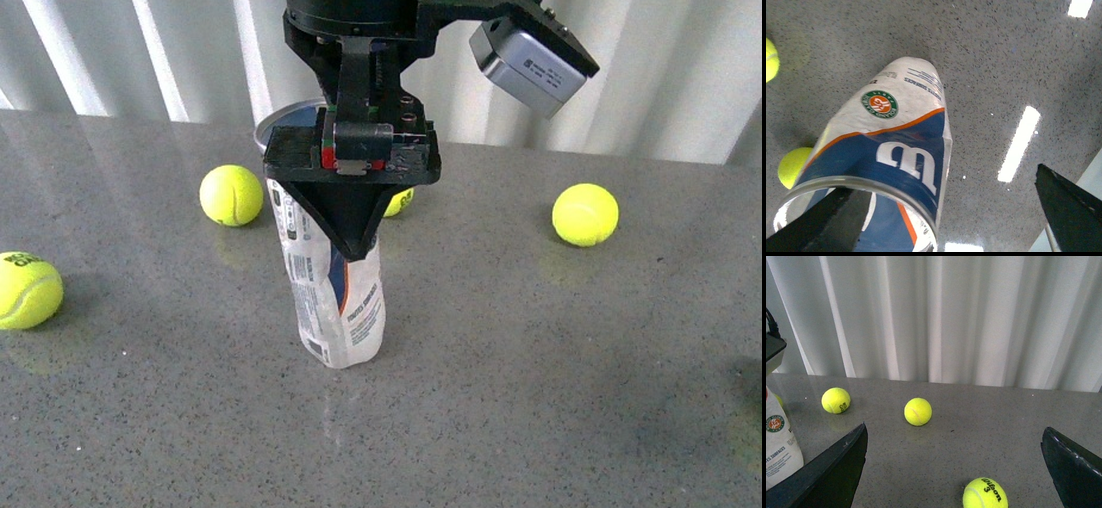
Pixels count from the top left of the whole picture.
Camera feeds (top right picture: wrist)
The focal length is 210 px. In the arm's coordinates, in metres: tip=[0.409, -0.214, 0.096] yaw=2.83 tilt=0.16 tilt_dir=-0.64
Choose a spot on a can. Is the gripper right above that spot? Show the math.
Can: pixel (889, 173)
Spot straight below the gripper: (961, 79)
Offset right in the picture ≈ -0.025 m
Offset up in the picture ≈ 0.009 m (as if seen from straight overhead; perspective puts the point's pixel below the landing spot)
Picture right, in the arm's axes = (cos(yaw), sin(yaw)) = (cos(2.83), sin(2.83)) = (-0.952, 0.307)
Picture up, in the arm's axes = (-sin(yaw), cos(yaw)) = (-0.307, -0.952)
Move = offset right * picture right + offset up * picture up = -0.025 * (-0.952, 0.307) + 0.009 * (-0.307, -0.952) = (0.021, -0.016) m
Target = tip + move = (0.409, -0.214) + (0.021, -0.016) = (0.430, -0.230) m
Length of the move = sqrt(0.021^2 + (-0.016)^2) = 0.026 m
Lined up (within 0.02 m)? 0.026 >= 0.02, so no
